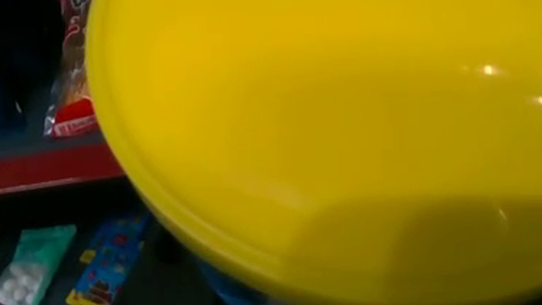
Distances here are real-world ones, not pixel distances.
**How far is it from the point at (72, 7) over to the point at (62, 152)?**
178 mm.

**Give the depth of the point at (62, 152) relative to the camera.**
544 mm.

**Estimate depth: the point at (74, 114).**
545 mm.

